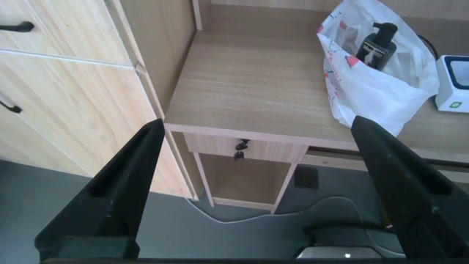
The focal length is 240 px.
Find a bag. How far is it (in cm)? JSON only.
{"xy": [383, 95], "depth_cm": 43.1}
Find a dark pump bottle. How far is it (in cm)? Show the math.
Location: (377, 50)
Endpoints: (367, 36), (394, 52)
Size in pixels = √((394 − 367)² + (52 − 36)²) = 31 px
Real size ≈ 6.3 cm
Depth = focal length × real size ÷ size in pixels = 240 × 6.3 ÷ 31 = 48.8 cm
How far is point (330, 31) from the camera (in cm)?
58.2
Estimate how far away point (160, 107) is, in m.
0.563
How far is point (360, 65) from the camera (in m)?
0.455
